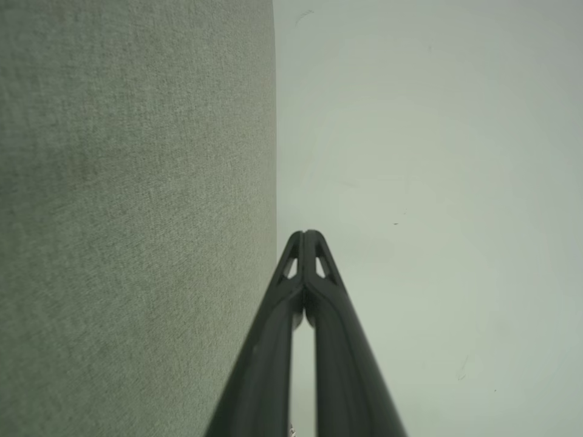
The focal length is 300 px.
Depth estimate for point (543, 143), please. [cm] The depth of point (543, 143) is 43.3 centimeters.
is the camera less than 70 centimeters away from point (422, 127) yes
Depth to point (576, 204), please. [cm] The camera is separated from point (576, 204) by 45.2 centimeters.
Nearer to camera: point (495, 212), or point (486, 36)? Of point (495, 212) and point (486, 36), the camera is closer to point (486, 36).
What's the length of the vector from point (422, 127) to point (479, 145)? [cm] The vector from point (422, 127) to point (479, 145) has a length of 9.3 centimeters.
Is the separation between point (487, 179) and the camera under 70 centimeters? yes
